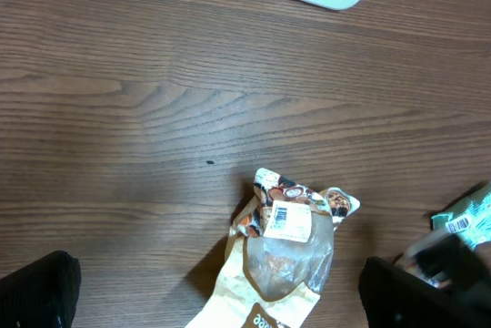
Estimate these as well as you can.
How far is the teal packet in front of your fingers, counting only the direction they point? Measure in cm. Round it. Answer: 24 cm.
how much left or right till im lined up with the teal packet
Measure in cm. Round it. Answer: 33 cm right.
